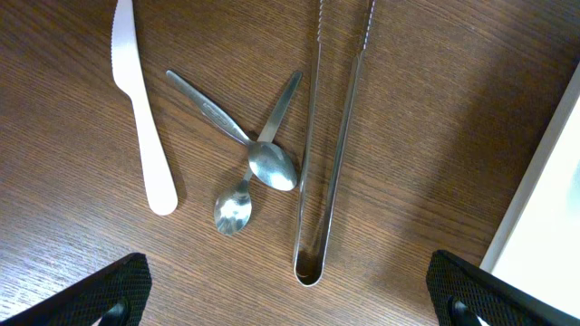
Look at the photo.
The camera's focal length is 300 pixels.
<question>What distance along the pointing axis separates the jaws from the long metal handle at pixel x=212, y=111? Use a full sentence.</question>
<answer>Along where the gripper points, the separation between its tips and the long metal handle at pixel x=212, y=111 is 15.3 centimetres.</answer>
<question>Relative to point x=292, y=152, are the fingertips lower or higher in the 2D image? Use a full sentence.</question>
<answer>The fingertips are lower in the 2D image.</answer>
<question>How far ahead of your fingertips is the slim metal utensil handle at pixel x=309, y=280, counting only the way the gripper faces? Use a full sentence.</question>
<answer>The forward offset of the slim metal utensil handle at pixel x=309, y=280 from the gripper's fingertips along the gripper's axis is 9.5 centimetres.</answer>
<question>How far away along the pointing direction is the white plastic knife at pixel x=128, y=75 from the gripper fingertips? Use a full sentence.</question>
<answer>In the pointing direction, the distance still to close between the jaws and the white plastic knife at pixel x=128, y=75 is 16.2 centimetres.</answer>
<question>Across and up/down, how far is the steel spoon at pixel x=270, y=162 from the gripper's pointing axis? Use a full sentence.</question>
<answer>To line the gripper up with the steel spoon at pixel x=270, y=162 in its own frame, it should move 1.4 centimetres to the left and 2.4 centimetres down.</answer>
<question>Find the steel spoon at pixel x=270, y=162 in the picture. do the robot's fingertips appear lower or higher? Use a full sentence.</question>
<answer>The robot's fingertips are lower in the picture.</answer>
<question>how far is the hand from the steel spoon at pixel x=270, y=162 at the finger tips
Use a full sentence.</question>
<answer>Right now, the steel spoon at pixel x=270, y=162 is 13.0 centimetres from the gripper tips.</answer>
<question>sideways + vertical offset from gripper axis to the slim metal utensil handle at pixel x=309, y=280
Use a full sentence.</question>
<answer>In the gripper frame, pointing the fingers straight at the slim metal utensil handle at pixel x=309, y=280 calls for a shift of 1.5 centimetres to the right and 11.0 centimetres down.</answer>
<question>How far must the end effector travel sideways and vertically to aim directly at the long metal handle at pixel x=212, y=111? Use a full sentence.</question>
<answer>Depth aside, aligning with the long metal handle at pixel x=212, y=111 needs a move of 6.0 centimetres to the left and 0.8 centimetres up.</answer>
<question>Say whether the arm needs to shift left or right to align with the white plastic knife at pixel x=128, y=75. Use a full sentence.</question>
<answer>Horizontally, the white plastic knife at pixel x=128, y=75 is offset from the gripper to the left.</answer>
